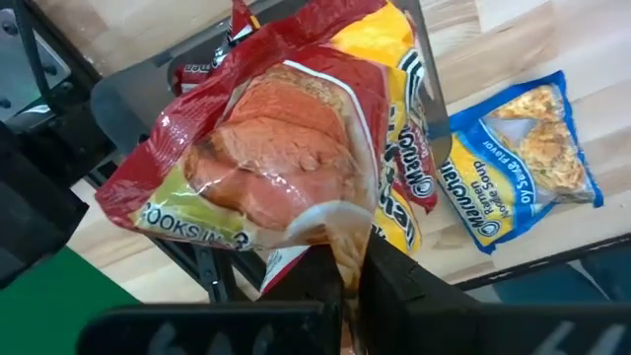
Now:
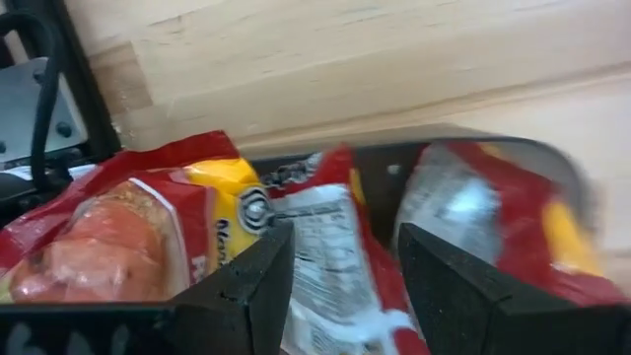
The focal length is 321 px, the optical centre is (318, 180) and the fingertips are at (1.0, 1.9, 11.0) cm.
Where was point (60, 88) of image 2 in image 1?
[34, 33]
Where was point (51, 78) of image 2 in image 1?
[25, 22]
